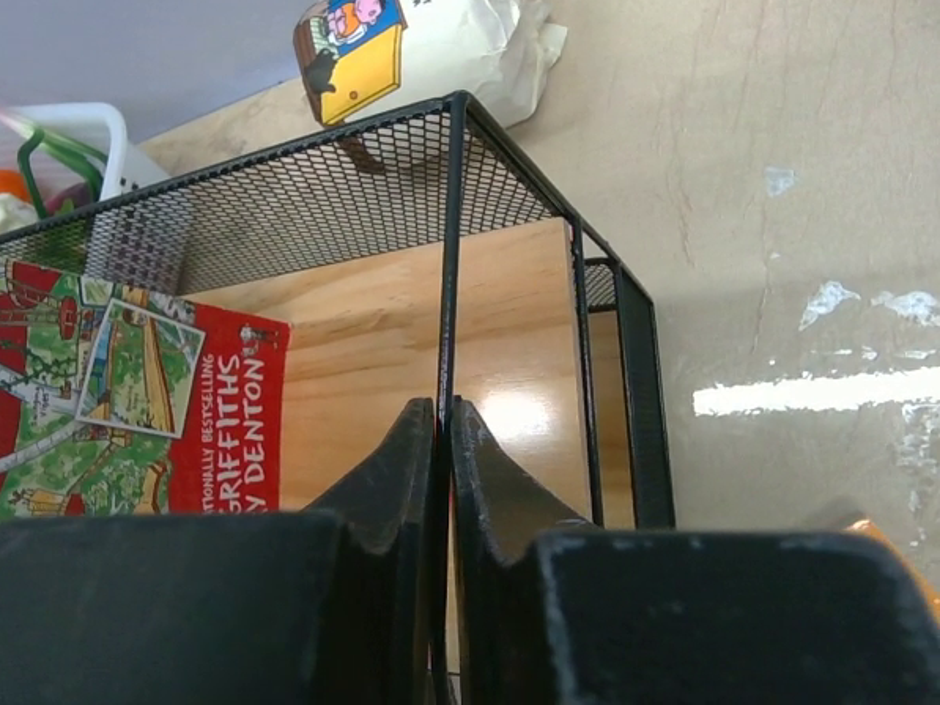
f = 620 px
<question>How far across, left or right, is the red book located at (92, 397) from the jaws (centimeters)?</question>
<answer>Best guess: 10.5 centimeters to the left.</answer>
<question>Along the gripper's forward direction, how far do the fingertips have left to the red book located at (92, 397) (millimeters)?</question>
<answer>The red book located at (92, 397) is 22 millimeters ahead.</answer>
